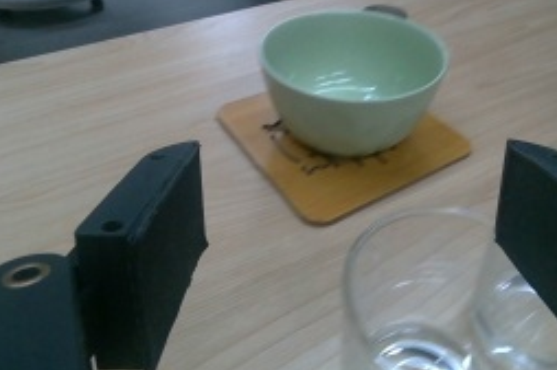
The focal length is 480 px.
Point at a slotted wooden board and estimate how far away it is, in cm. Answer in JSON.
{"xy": [327, 185], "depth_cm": 30.0}
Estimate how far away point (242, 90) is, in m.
0.39
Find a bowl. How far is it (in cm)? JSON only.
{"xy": [351, 64], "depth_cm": 36.3}
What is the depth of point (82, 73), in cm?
40.7
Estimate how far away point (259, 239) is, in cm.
27.1
